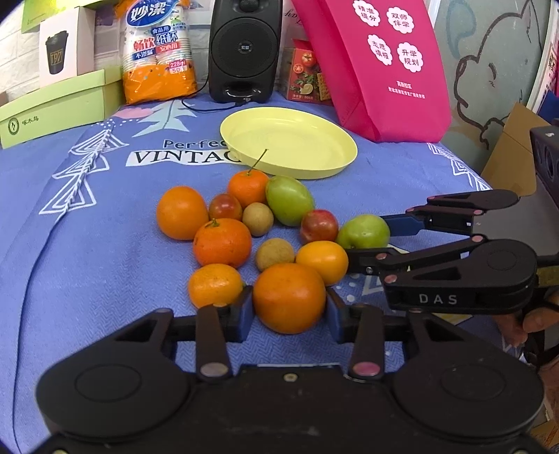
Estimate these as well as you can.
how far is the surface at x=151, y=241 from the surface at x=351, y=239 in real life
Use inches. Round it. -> 6 inches
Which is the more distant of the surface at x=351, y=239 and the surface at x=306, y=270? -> the surface at x=351, y=239
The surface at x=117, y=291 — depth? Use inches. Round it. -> 6 inches
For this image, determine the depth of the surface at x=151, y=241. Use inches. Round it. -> 7 inches
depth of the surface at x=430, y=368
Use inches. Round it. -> 2 inches
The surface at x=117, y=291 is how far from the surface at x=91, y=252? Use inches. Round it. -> 2 inches
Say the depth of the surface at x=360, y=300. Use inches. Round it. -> 7 inches
